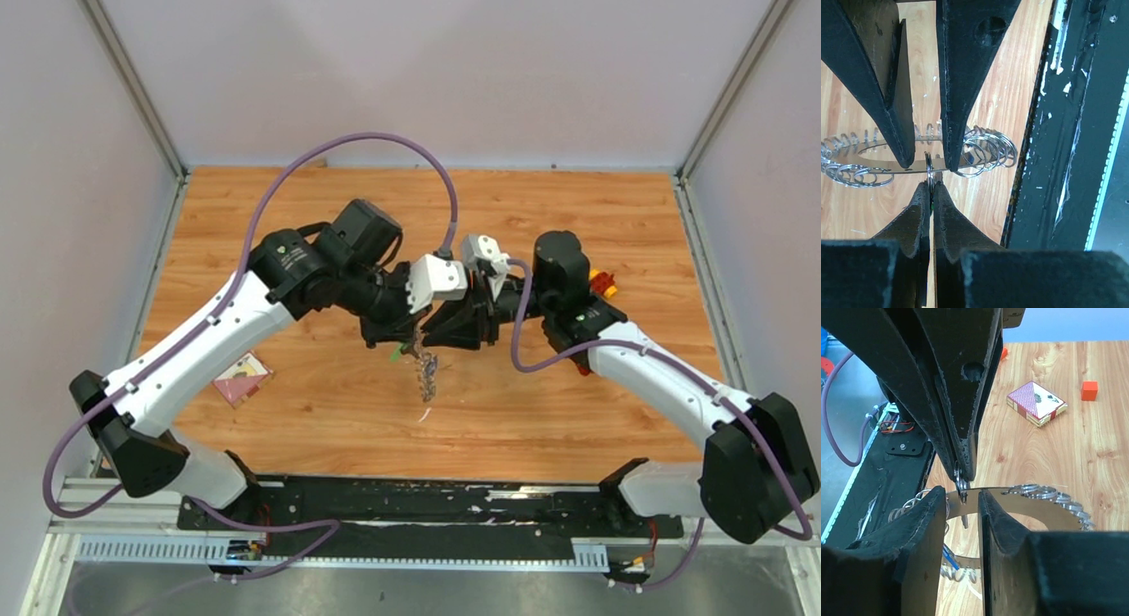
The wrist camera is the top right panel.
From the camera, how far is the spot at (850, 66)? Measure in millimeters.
About 81 millimeters from the camera.

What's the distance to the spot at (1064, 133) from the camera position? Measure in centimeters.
Roughly 41.7 centimeters.

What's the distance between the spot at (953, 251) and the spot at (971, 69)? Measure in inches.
My estimate is 2.2 inches.

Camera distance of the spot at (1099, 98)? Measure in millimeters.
Roughly 417 millimeters from the viewpoint.

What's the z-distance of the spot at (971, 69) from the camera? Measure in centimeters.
8.8 centimeters.

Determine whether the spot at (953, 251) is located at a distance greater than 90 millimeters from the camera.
No

